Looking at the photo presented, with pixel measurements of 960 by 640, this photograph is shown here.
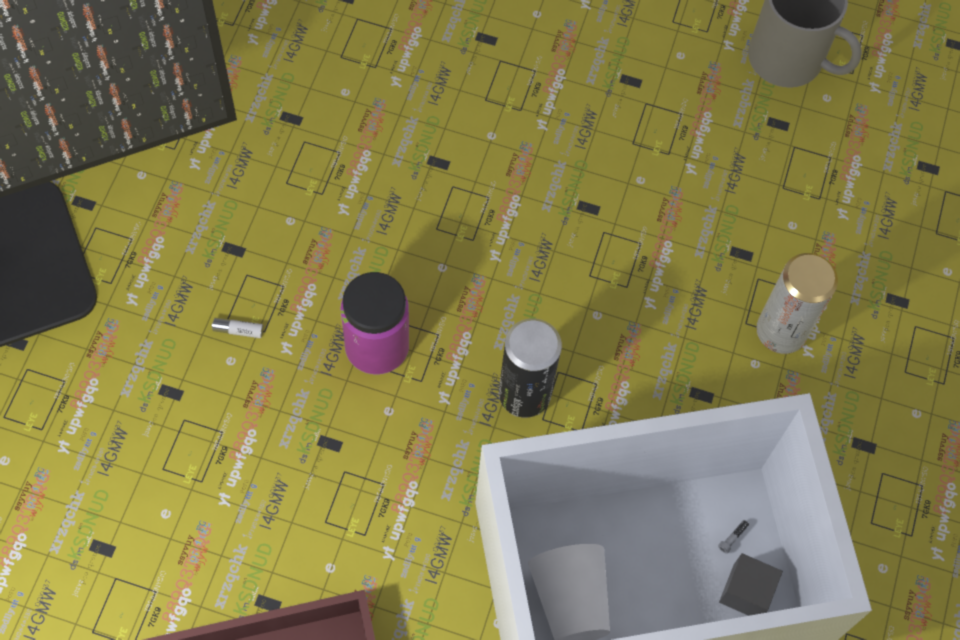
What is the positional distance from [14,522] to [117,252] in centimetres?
30.1

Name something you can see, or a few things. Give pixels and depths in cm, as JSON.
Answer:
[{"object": "mug", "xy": [799, 47], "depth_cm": 164.0}, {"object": "can", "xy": [529, 367], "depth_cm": 141.8}]

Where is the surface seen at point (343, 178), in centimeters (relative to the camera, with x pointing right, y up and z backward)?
(-14.7, 15.2, -164.3)

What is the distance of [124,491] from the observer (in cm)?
149.2

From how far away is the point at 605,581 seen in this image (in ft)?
4.661

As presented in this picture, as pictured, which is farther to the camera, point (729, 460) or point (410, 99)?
point (410, 99)

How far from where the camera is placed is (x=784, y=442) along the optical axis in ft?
4.695

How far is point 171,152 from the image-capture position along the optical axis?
5.407ft

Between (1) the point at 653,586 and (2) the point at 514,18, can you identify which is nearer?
(1) the point at 653,586

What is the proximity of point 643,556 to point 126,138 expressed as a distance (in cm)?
63.8

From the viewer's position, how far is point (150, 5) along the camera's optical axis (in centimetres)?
129.7

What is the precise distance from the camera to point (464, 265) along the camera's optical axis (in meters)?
1.606

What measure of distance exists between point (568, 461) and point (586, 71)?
51.9cm

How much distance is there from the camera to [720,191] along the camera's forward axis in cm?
165.3

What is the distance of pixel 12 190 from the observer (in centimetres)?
145.8

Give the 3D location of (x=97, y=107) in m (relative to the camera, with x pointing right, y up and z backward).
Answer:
(-0.349, 0.194, -1.395)

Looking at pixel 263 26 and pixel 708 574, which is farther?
pixel 263 26

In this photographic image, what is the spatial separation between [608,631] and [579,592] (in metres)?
0.048
